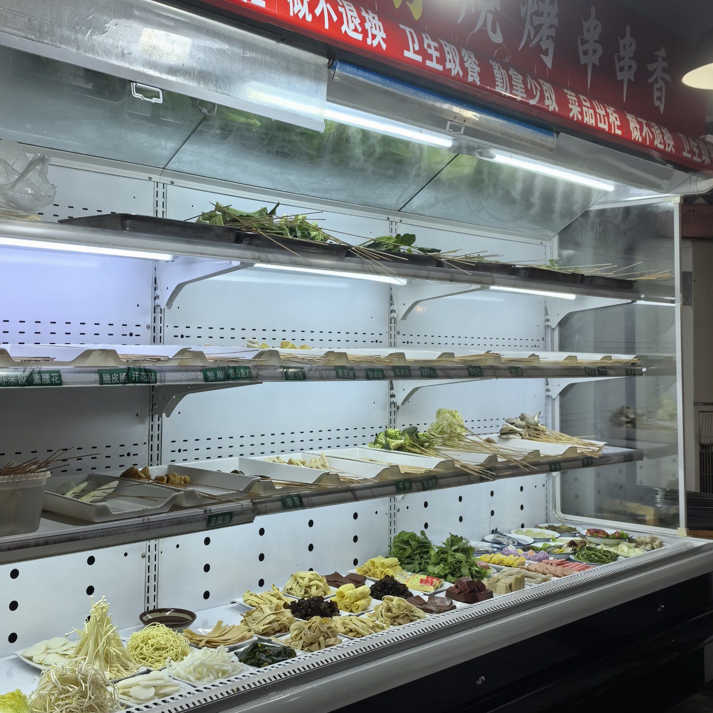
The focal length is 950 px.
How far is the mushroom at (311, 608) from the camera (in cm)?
244.3
